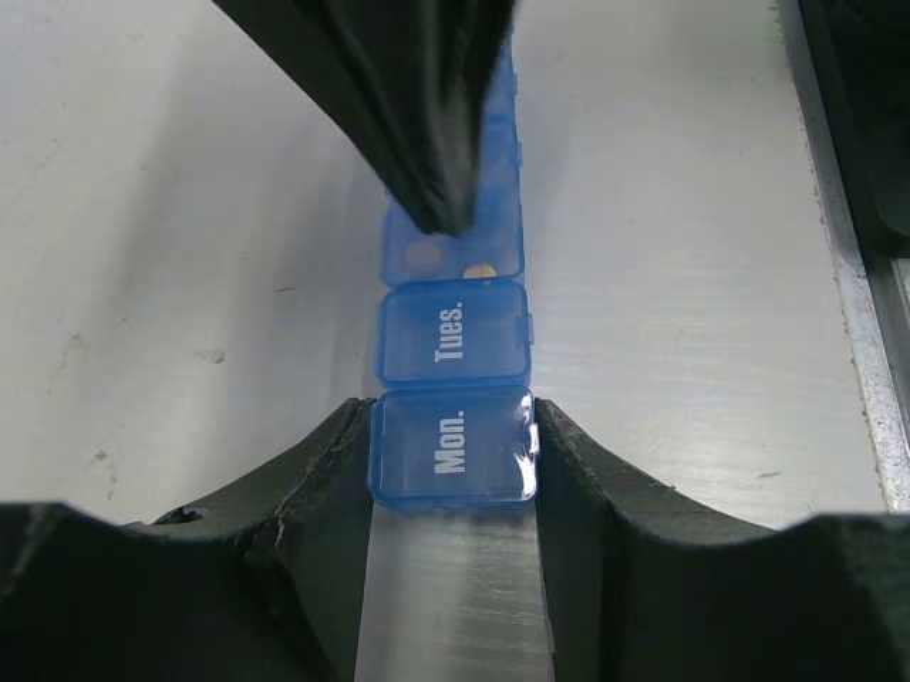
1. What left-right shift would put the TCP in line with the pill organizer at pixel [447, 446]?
left by 0.2 cm
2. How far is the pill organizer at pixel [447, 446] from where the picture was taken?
13.1 cm
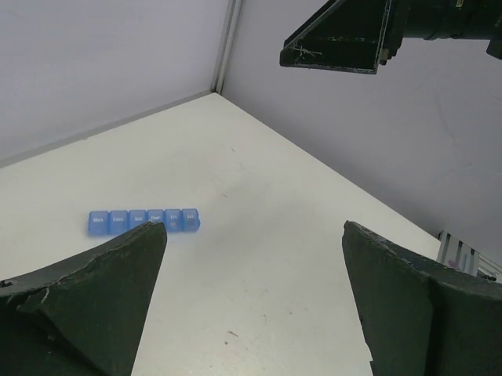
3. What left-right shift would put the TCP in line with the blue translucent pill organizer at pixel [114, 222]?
left by 21.6 cm
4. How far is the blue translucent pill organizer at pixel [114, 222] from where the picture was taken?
47.6 cm
